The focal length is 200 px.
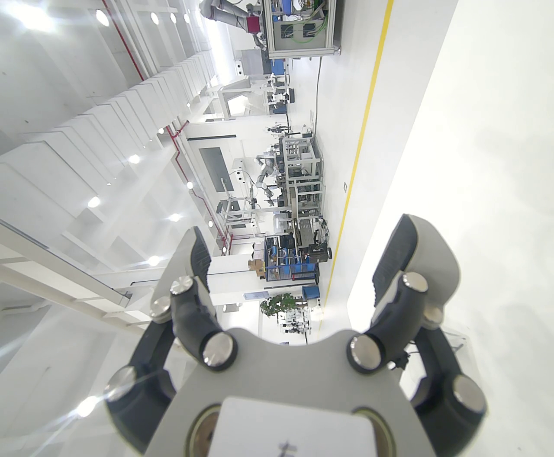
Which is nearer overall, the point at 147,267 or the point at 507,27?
the point at 507,27

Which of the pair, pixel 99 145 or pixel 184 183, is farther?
pixel 184 183

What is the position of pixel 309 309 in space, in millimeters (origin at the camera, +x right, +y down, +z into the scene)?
(484, 2886, 5811)

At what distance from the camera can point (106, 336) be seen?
169.76 inches

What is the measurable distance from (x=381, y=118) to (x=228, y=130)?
548.1 cm

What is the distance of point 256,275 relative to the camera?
5.698m

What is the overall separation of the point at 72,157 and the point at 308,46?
326.4 centimetres

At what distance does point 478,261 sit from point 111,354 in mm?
6766

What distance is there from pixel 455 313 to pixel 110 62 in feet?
17.432

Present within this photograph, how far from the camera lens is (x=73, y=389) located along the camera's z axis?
3607 mm

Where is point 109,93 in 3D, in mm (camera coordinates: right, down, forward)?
(-3177, -2075, 3328)

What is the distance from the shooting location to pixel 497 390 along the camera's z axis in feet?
0.714

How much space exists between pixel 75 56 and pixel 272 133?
418.6 cm

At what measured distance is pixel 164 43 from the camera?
4.131 m

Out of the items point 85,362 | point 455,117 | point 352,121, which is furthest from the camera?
point 85,362

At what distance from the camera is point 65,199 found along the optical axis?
2314 millimetres

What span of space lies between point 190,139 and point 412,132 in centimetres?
709.5

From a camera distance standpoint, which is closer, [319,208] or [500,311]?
[500,311]

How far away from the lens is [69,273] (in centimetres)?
305.7

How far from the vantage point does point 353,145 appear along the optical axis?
7.730 feet

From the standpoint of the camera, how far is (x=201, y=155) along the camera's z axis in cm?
629.4

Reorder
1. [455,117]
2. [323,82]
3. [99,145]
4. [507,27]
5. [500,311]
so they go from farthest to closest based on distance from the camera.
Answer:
[323,82]
[99,145]
[455,117]
[500,311]
[507,27]

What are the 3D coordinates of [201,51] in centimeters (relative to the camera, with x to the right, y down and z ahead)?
(-251.1, -444.8, 527.7)
